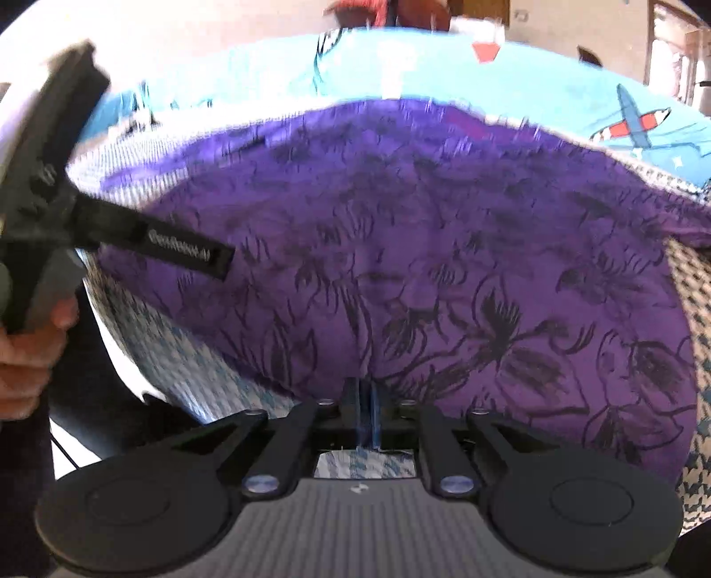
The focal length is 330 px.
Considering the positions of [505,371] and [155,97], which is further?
[155,97]

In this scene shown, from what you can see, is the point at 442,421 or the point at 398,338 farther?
the point at 398,338

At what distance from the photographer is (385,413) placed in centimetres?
9.6

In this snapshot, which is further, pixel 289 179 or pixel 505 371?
pixel 289 179

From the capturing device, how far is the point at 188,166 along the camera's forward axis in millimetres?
404

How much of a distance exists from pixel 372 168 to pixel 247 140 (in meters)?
0.216

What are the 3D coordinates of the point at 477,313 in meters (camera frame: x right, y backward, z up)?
(0.066, -0.176, -0.002)

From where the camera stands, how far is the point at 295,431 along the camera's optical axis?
3.09 inches

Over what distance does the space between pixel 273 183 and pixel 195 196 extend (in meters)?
0.080

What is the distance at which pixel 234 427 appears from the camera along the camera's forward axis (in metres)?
0.080

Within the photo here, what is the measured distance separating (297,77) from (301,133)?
14.14 inches

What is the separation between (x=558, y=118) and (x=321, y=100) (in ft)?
1.572

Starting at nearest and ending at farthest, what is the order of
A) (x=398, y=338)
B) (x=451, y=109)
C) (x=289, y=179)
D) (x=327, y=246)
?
(x=398, y=338) < (x=327, y=246) < (x=289, y=179) < (x=451, y=109)

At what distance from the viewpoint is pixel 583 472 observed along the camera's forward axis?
0.051 meters

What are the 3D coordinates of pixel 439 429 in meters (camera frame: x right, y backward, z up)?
(0.021, -0.079, -0.030)

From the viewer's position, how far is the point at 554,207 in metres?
0.250

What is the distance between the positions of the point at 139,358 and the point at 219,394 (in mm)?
160

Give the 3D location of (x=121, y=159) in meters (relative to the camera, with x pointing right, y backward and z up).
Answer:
(-0.520, -0.537, 0.328)

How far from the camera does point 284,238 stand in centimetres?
23.0

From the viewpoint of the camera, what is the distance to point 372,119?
1.428ft

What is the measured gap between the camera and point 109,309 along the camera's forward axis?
0.304m

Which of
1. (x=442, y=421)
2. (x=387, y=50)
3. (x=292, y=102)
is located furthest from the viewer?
(x=292, y=102)

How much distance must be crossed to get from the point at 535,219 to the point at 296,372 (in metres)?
0.215
